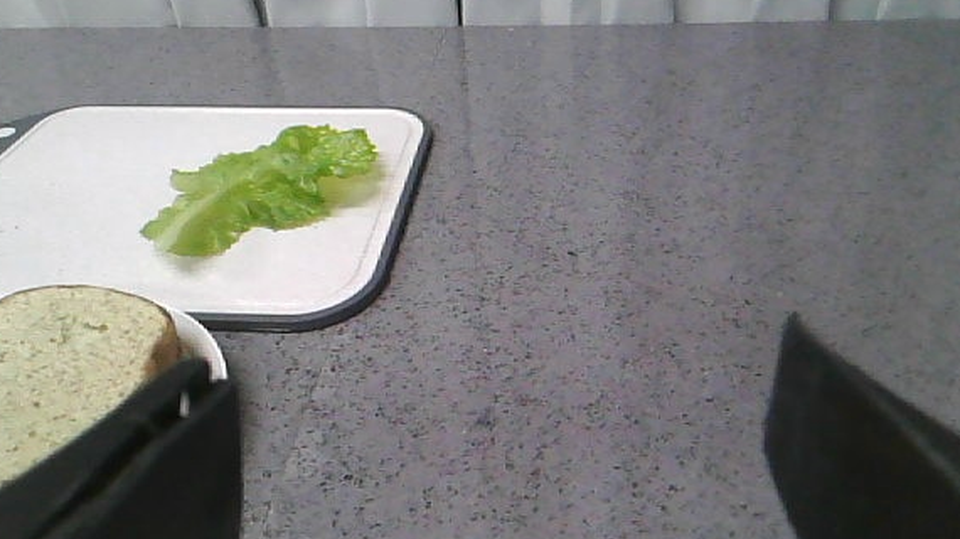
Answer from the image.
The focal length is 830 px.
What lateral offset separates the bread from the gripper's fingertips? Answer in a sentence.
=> For the fingers to line up with the bread, the hand should shift 18.1 centimetres left.
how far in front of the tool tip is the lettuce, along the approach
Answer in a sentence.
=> To be level with the lettuce, the gripper must still advance 38.9 centimetres.
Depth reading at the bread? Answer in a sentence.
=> From the viewpoint of this photo, the bread is 33.5 centimetres away.
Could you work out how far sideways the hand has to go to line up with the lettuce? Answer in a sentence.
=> The lateral move that lines the hand up with the lettuce is 14.5 centimetres left.
